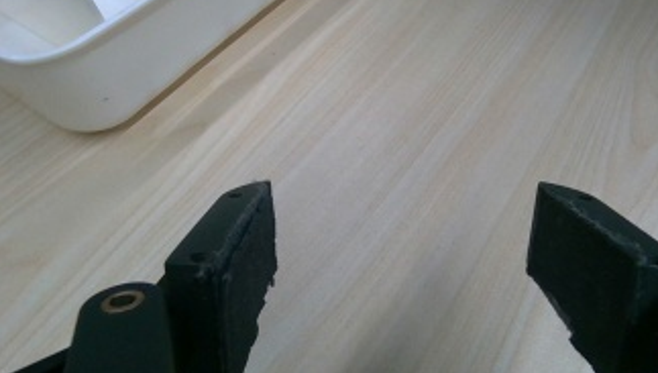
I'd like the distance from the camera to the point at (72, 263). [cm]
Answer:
17 centimeters
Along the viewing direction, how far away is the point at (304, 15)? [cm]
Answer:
24 centimeters
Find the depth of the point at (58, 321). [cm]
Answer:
16 centimeters
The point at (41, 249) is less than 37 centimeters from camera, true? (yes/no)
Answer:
yes
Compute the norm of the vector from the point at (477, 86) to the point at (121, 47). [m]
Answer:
0.15 meters
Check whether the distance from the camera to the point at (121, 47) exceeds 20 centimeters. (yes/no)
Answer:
no
